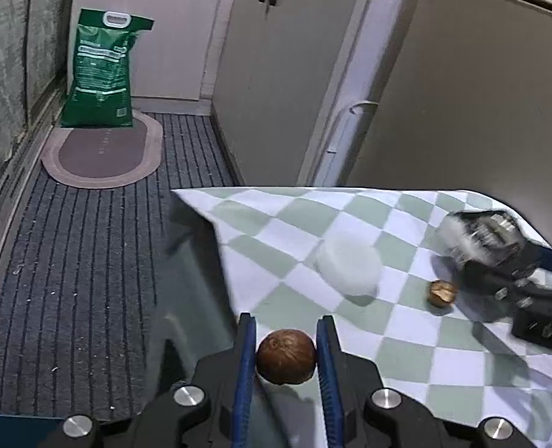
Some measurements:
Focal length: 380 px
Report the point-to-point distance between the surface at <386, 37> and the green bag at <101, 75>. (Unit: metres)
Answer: 0.975 metres.
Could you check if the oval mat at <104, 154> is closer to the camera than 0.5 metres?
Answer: No.
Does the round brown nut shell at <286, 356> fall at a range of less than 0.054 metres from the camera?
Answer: No.
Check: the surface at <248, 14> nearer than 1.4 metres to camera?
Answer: Yes.
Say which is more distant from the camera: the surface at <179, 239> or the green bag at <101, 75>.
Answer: The green bag at <101, 75>.
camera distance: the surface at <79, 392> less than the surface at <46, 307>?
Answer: Yes.
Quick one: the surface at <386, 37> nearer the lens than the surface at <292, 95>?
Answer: Yes.
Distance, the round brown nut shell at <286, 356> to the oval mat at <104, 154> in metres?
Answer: 1.113 metres.
